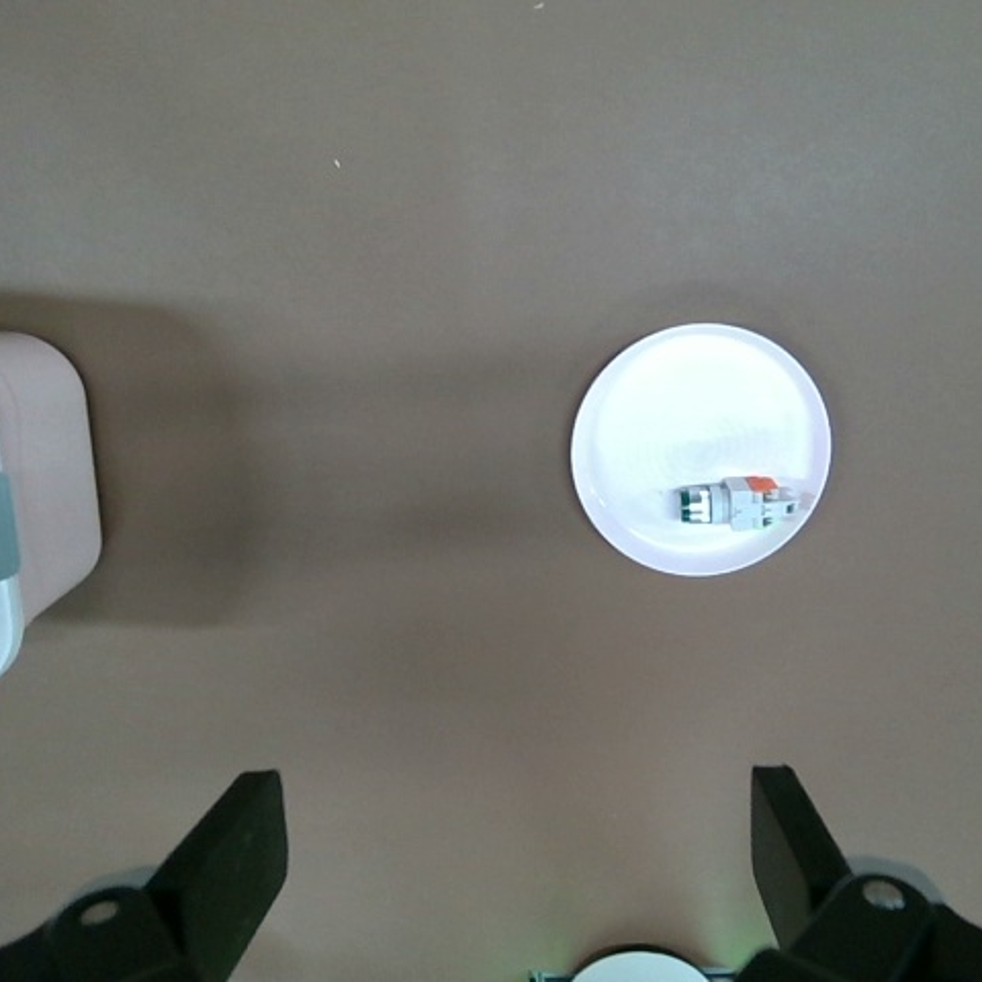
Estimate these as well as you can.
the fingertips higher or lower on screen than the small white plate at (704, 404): Lower.
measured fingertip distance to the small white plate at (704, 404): 0.44 meters.
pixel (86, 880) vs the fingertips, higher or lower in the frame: Lower.
